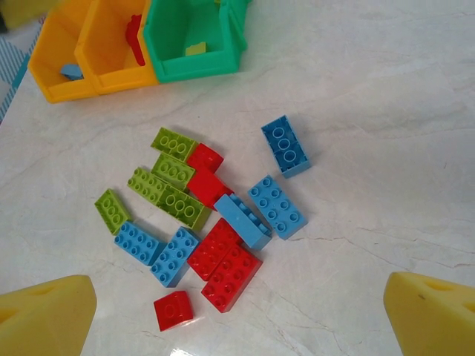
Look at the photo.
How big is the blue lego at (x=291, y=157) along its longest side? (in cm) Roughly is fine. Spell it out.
seven centimetres

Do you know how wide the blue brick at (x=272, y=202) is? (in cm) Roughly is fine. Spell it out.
three centimetres

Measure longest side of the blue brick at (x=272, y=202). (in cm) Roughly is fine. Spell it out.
seven centimetres

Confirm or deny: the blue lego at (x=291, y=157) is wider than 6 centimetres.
no

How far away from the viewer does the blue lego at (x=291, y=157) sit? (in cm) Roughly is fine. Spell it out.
thirty-two centimetres

